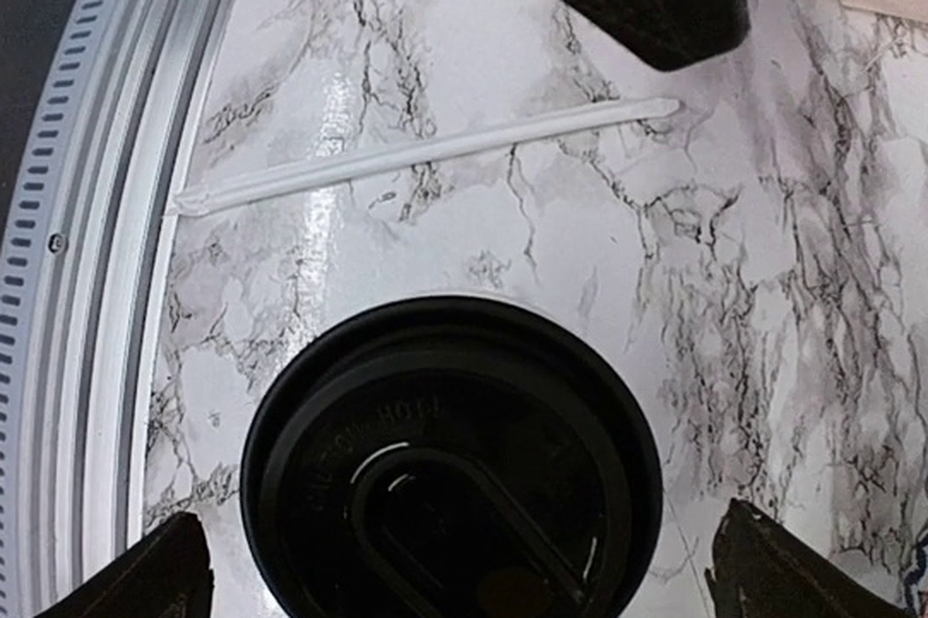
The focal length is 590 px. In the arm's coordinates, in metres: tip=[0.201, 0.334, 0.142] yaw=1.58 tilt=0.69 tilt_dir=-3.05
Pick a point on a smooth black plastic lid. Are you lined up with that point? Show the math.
Smooth black plastic lid: pixel (454, 473)
Going straight down, the gripper lands at: (465, 542)
Gap right in the image ≈ -0.002 m
Gap up in the image ≈ 0.015 m
Image right, in the arm's axes = (cos(yaw), sin(yaw)) = (cos(1.58), sin(1.58)) = (-0.009, 1.000)
Image up, in the arm's axes = (-sin(yaw), cos(yaw)) = (-1.000, -0.009)
Move = gap right × image right + gap up × image up = -0.002 × (-0.009, 1.000) + 0.015 × (-1.000, -0.009) = (-0.015, -0.002) m
New position = tip + move = (0.201, 0.334) + (-0.015, -0.002) = (0.186, 0.332) m
Distance to move = √((-0.015)² + (-0.002)²) = 0.015 m
Lined up (within 0.02 m)? 0.015 < 0.02, so yes
